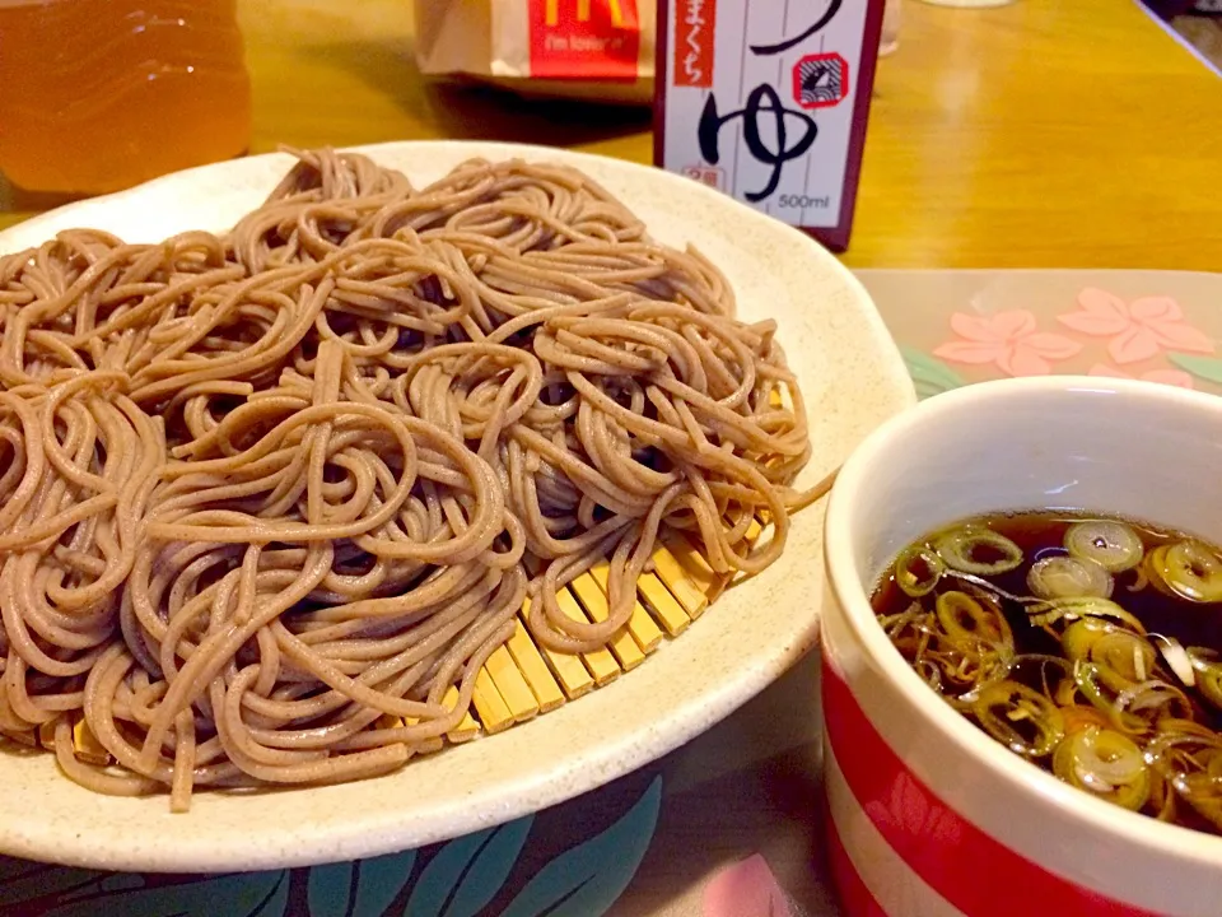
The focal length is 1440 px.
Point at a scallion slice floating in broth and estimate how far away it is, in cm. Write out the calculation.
Position in the image: (978, 550)
Opposite edges: (933, 543), (1021, 558)
Span in the image = √((1021 - 933)² + (558 - 543)²) = 89 px
Physical span ≈ 1.4 cm
Depth = focal length × physical span / span in the image = 1440 × 1.4 / 89 = 22.7 cm
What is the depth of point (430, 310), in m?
0.29
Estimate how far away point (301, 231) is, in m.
0.31
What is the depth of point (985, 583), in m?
0.22
